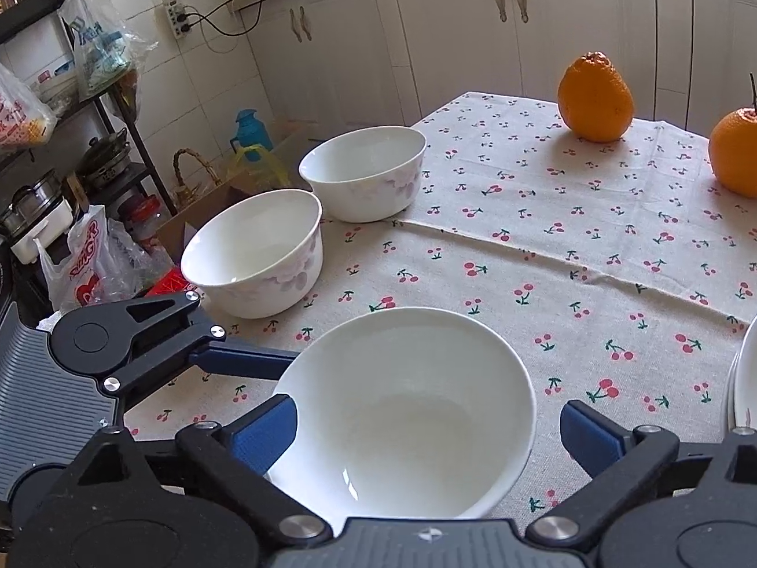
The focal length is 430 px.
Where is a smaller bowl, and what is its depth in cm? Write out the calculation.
Location: (378, 188)
Opposite edges: (311, 187), (421, 164)
Size in the image = sqrt((421 - 311)^2 + (187 - 164)^2) = 112 px
Physical size: about 8.7 cm
Distance = focal length * physical size / size in the image = 430 * 8.7 / 112 = 33.4 cm
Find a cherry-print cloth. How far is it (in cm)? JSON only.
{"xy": [619, 269], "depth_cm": 27.6}
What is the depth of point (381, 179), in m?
0.310
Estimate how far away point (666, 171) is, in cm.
35.6
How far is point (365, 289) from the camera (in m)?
0.304
